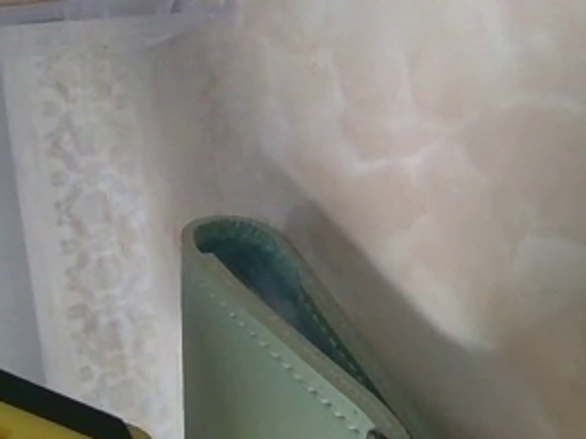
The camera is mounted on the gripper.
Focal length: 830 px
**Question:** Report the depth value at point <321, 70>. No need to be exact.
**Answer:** It's about 0.12 metres away.

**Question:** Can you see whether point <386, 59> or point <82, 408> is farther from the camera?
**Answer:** I think point <82, 408>.

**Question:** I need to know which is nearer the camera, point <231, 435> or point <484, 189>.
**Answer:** Point <484, 189> sits closer.

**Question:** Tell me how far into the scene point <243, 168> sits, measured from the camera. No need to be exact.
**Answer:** Roughly 0.16 metres from the viewpoint.

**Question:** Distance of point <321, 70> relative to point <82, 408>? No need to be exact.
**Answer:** Estimated: 0.07 metres.

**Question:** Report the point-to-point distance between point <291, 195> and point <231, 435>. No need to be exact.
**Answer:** Around 0.04 metres, point to point.

